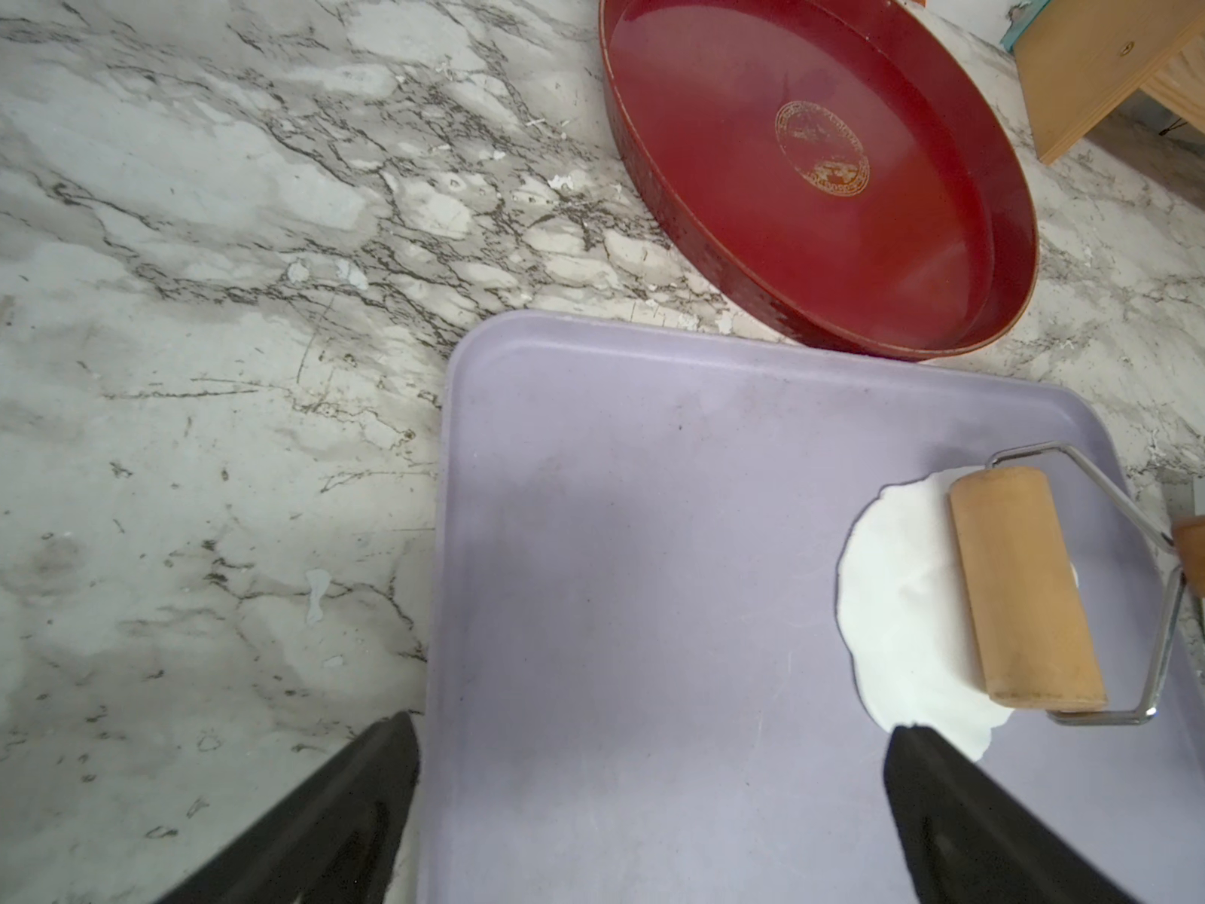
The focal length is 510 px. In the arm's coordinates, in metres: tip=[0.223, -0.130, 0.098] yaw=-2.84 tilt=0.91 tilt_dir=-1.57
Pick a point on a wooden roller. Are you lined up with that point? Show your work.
Wooden roller: at (1023, 586)
Spot straight below the gripper: (557, 720)
Offset right in the image ≈ 0.188 m
Offset up in the image ≈ 0.045 m
Image right, in the arm's axes = (cos(yaw), sin(yaw)) = (cos(-2.84), sin(-2.84)) = (-0.955, -0.297)
Image up, in the arm's axes = (-sin(yaw), cos(yaw)) = (0.297, -0.955)
Move = offset right · image right + offset up · image up = 0.188 · (-0.955, -0.297) + 0.045 · (0.297, -0.955) = (-0.166, -0.099) m
Goal = tip + move = (0.223, -0.130) + (-0.166, -0.099) = (0.057, -0.229) m
Distance to move = √((-0.166)² + (-0.099)²) = 0.193 m
Lined up (within 0.02 m)? 0.193 ≥ 0.02, so no
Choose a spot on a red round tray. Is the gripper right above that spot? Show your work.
Red round tray: at (819, 195)
Spot straight below the gripper: (557, 720)
Offset right in the image ≈ 0.140 m
Offset up in the image ≈ 0.265 m
Image right, in the arm's axes = (cos(yaw), sin(yaw)) = (cos(-2.84), sin(-2.84)) = (-0.955, -0.297)
Image up, in the arm's axes = (-sin(yaw), cos(yaw)) = (0.297, -0.955)
Move = offset right · image right + offset up · image up = 0.140 · (-0.955, -0.297) + 0.265 · (0.297, -0.955) = (-0.055, -0.295) m
Goal = tip + move = (0.223, -0.130) + (-0.055, -0.295) = (0.168, -0.425) m
Distance to move = √((-0.055)² + (-0.295)²) = 0.300 m
Lined up (within 0.02 m)? 0.300 ≥ 0.02, so no
